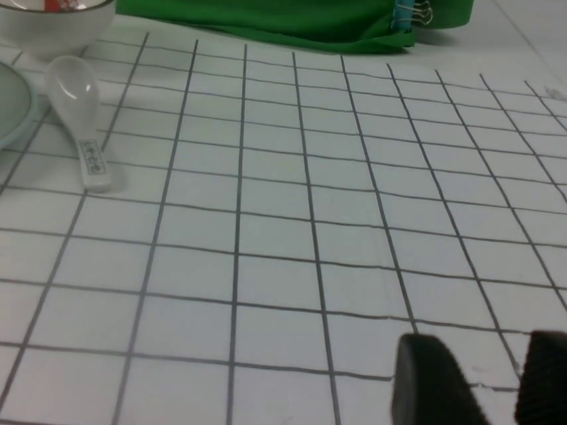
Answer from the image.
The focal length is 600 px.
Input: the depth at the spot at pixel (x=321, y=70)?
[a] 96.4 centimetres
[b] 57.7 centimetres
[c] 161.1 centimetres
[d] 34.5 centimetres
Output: b
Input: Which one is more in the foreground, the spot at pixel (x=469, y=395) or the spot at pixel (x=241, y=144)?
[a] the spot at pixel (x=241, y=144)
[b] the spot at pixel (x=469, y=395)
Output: b
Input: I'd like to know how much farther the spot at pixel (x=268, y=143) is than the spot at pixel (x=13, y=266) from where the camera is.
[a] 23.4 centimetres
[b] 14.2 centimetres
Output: b
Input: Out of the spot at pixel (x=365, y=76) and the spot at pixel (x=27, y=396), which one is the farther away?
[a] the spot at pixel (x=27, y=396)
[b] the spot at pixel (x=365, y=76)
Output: b
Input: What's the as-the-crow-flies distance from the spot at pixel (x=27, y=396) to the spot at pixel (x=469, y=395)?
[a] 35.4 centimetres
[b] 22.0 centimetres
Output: b
